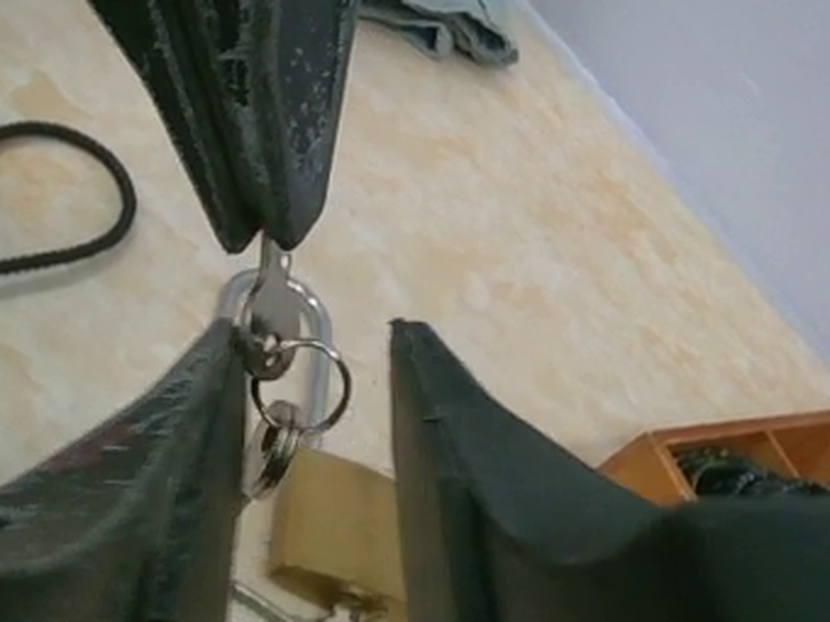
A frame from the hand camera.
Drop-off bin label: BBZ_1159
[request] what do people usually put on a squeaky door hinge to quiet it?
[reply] A bit of oil
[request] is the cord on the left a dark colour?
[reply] Yes, it's black
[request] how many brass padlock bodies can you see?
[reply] There is one brass padlock body.
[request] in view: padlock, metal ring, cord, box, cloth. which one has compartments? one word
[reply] Box
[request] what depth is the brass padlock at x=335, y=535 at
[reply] 29.3 cm.
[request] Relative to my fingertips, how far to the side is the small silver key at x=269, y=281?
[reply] Best guess: 0.8 cm left.
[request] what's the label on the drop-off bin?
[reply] The drop-off bin label is BBZ_1159.
